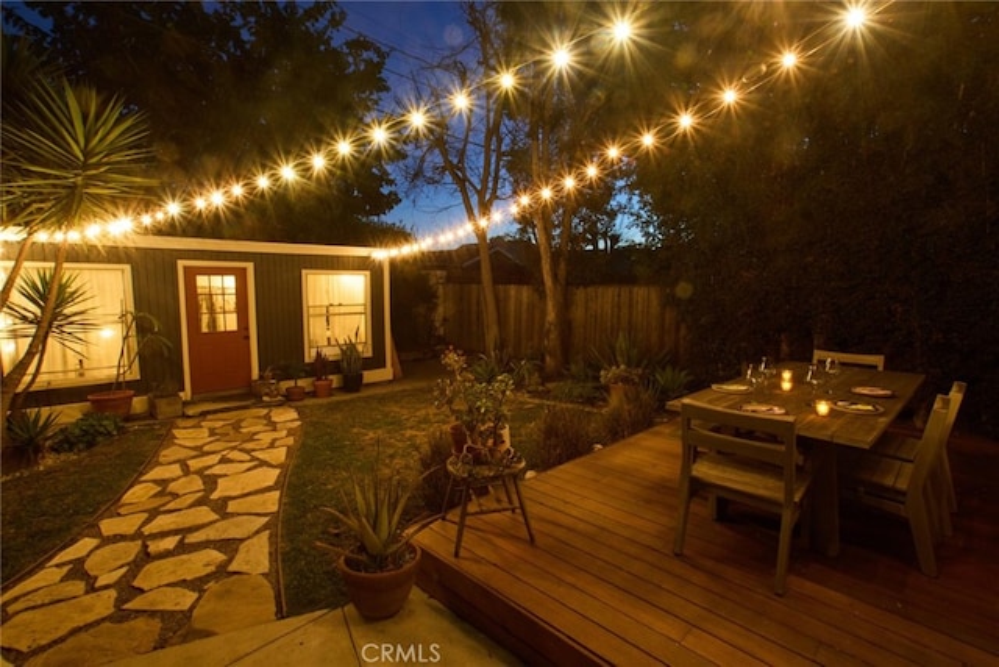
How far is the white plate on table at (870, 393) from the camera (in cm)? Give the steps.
Endpoints: (851, 391), (894, 394)
Actual span ≈ 27.1 cm
Apparent span = √((894 − 851)² + (394 − 391)²) = 43 px
Focal length ≈ 490 px
Distance from the camera = focal length × actual span / apparent span = 490 × 27.1 / 43 = 308.8 cm
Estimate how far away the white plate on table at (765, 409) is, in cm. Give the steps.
Endpoints: (738, 407), (786, 411)
Actual span ≈ 25.9 cm
Apparent span = √((786 − 738)² + (411 − 407)²) = 48 px
Distance from the camera = focal length × actual span / apparent span = 490 × 25.9 / 48 = 264.4 cm
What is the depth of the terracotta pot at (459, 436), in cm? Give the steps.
Endpoints: (454, 423), (461, 453)
Actual span ≈ 23.3 cm
Apparent span = √((461 − 454)² + (453 − 423)²) = 31 px
Distance from the camera = focal length × actual span / apparent span = 490 × 23.3 / 31 = 368.3 cm
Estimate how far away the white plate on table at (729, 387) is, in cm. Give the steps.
Endpoints: (711, 386), (752, 389)
Actual span ≈ 27.7 cm
Apparent span = √((752 − 711)² + (389 − 386)²) = 41 px
Distance from the camera = focal length × actual span / apparent span = 490 × 27.7 / 41 = 331.0 cm
